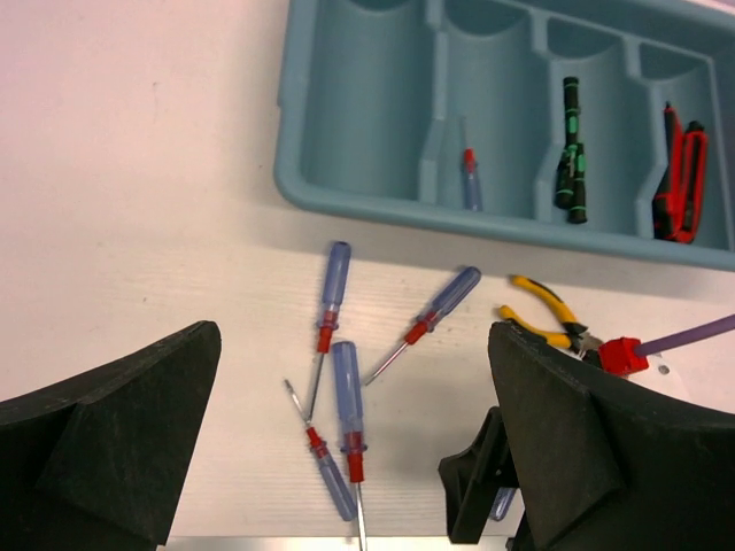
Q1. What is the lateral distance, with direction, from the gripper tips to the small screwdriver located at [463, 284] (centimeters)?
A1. Should be 9.6 centimeters to the right.

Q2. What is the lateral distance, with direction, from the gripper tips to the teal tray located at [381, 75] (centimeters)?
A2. Should be 1.8 centimeters to the right.

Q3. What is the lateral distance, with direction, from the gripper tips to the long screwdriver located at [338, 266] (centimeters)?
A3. Should be 2.3 centimeters to the left.

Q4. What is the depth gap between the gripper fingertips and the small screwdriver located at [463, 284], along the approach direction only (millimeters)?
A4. 191 millimeters or so.

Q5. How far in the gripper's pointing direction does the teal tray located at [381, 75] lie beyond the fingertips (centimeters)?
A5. I'd say 37.6 centimeters.

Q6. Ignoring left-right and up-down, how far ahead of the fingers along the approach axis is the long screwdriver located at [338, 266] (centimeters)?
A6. Still 18.6 centimeters.

